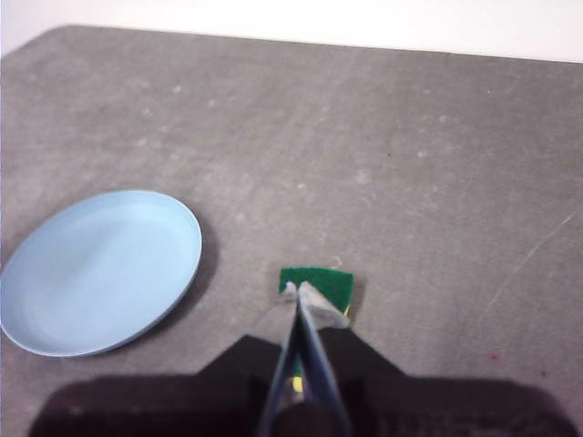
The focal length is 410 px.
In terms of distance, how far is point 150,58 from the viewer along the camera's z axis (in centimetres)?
76.9

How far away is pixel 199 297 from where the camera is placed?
0.405m

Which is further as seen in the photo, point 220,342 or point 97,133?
point 97,133

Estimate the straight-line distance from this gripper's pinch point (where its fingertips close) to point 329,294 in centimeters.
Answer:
22.6

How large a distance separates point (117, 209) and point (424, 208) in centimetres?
35.4

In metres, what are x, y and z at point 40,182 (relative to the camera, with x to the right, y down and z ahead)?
(-0.341, -0.046, 0.545)

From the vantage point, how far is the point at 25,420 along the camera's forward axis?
1.109 feet

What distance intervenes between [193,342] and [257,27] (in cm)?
62.3

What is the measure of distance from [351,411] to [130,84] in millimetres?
752

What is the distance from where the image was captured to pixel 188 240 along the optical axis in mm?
438

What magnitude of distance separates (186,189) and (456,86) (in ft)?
1.401

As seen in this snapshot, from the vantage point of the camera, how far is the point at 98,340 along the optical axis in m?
0.374

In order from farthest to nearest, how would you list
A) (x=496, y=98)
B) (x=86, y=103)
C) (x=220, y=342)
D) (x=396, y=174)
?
(x=86, y=103) → (x=496, y=98) → (x=396, y=174) → (x=220, y=342)

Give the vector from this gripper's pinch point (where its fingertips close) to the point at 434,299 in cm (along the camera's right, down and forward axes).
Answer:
(12.6, 5.0, 24.9)

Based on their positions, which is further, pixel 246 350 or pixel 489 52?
pixel 489 52

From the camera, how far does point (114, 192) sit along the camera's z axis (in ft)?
1.594

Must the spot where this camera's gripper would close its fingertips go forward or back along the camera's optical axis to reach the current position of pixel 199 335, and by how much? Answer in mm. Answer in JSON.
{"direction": "forward", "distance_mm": 244}

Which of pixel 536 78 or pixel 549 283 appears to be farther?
pixel 536 78

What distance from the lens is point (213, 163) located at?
545 millimetres

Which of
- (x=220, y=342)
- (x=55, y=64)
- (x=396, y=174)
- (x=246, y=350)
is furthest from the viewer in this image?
(x=55, y=64)

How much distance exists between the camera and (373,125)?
1.883ft

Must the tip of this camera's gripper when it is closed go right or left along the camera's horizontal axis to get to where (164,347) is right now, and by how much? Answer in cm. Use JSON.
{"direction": "left", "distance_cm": 12.1}

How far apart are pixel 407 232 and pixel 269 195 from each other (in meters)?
0.168

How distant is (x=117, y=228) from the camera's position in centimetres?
47.0

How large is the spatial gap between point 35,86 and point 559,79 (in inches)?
33.98

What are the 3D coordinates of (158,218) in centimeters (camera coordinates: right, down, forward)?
(-16.0, 0.2, 47.0)

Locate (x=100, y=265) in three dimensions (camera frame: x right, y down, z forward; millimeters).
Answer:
(-209, 51, 436)
